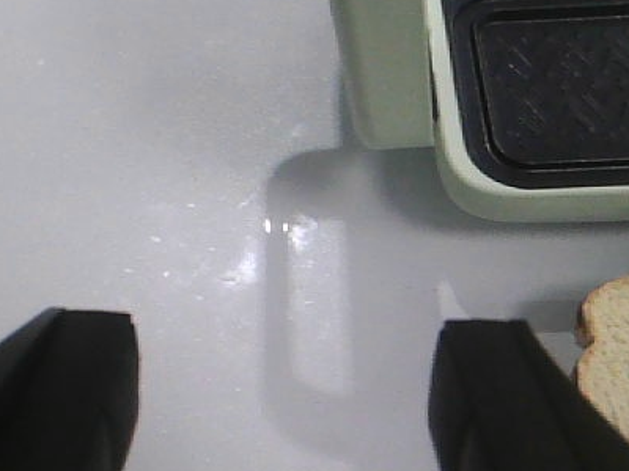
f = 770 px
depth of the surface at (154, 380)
About 369mm.
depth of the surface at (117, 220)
About 415mm.
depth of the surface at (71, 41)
About 484mm.
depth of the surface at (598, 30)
About 396mm.
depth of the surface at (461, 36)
About 393mm.
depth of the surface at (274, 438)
About 354mm.
